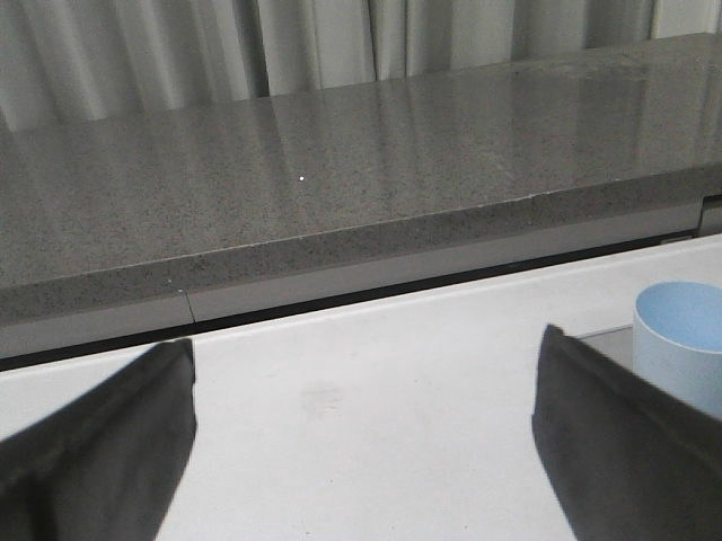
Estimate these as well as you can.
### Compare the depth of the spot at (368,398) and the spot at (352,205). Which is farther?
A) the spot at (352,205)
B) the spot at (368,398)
A) the spot at (352,205)

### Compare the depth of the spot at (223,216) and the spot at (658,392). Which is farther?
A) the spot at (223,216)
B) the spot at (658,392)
A) the spot at (223,216)

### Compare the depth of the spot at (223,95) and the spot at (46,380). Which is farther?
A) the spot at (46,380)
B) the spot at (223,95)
B) the spot at (223,95)

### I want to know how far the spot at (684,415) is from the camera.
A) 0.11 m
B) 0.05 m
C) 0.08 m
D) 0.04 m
C) 0.08 m

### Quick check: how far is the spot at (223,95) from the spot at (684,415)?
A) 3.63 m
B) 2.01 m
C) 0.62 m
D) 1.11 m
D) 1.11 m

